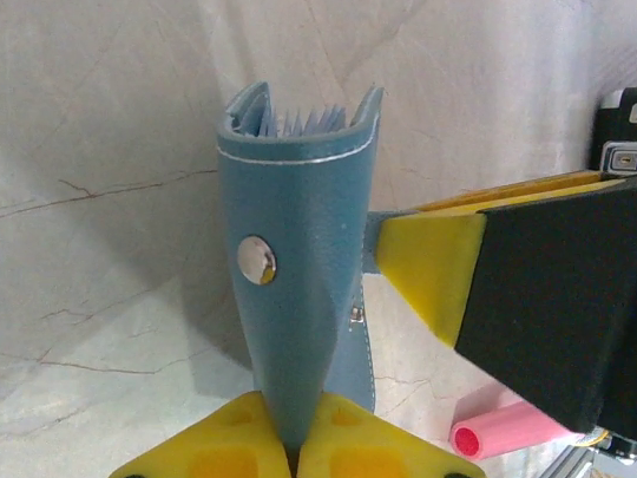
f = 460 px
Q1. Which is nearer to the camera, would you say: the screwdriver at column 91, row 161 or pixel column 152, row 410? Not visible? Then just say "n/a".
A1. n/a

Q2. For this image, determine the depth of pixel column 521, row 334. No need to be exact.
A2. About 107 mm.

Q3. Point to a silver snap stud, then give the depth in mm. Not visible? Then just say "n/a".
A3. column 258, row 260, 65 mm

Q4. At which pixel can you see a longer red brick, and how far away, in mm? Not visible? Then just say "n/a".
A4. n/a

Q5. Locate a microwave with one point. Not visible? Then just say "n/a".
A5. n/a

